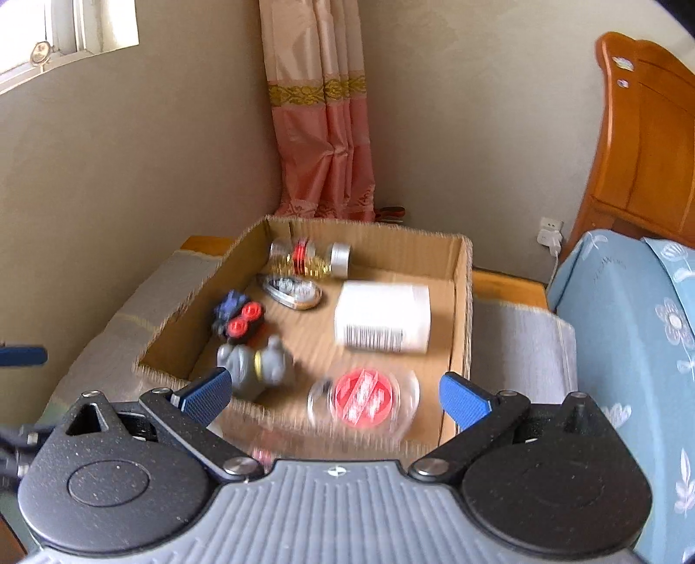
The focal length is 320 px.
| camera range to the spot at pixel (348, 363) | 292 millimeters |
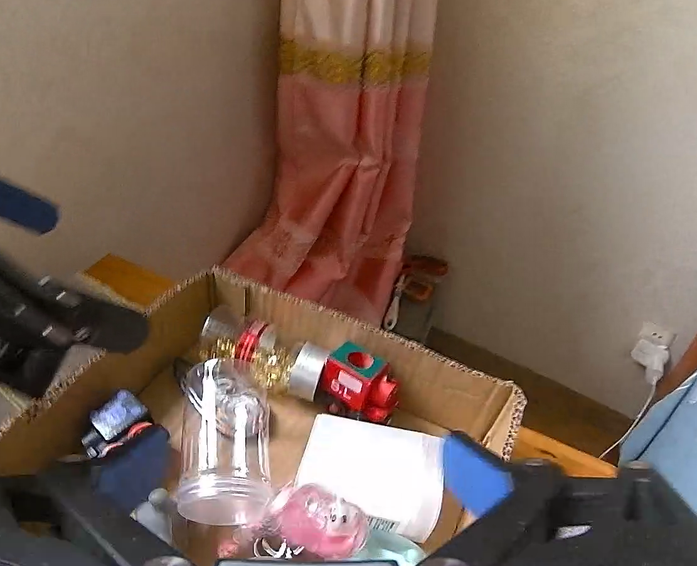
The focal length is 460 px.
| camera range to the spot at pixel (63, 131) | 425 millimeters |
